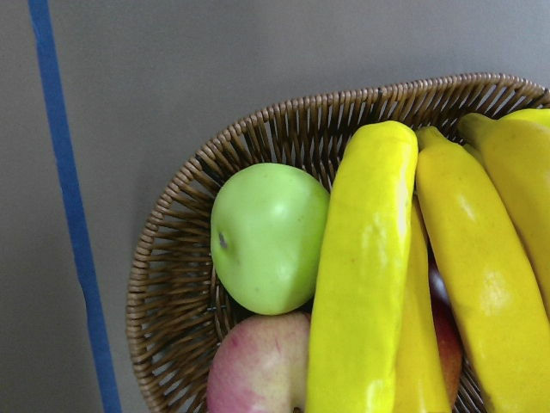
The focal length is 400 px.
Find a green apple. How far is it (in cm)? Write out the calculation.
Location: (270, 208)
Edges: (253, 310), (277, 164)
Size in pixels = √((277 − 253)² + (310 − 164)²) = 148 px
Real size ≈ 7.2 cm
Distance from the camera = focal length × real size ÷ size in pixels = 400 × 7.2 ÷ 148 = 19.5 cm
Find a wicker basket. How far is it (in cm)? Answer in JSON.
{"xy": [180, 311], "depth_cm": 22.6}
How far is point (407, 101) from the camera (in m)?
0.21
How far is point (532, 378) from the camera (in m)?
0.16
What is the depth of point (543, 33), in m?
0.28
